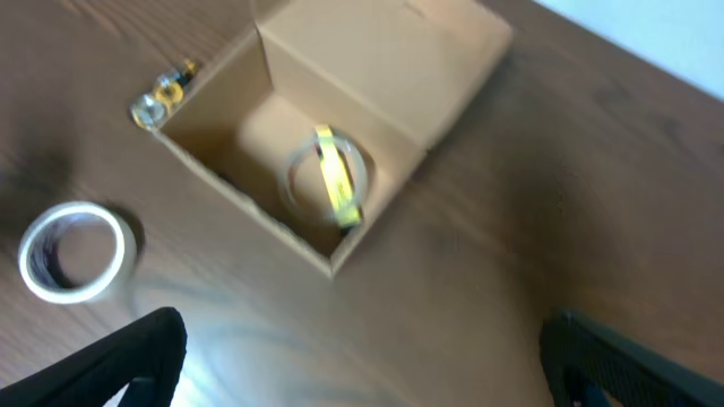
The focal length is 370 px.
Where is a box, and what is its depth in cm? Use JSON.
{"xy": [373, 67], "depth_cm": 34.3}
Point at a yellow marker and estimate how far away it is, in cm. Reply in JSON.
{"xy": [337, 181], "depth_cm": 39.4}
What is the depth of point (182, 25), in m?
0.446
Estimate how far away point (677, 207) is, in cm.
44.1
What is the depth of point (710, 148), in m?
0.469
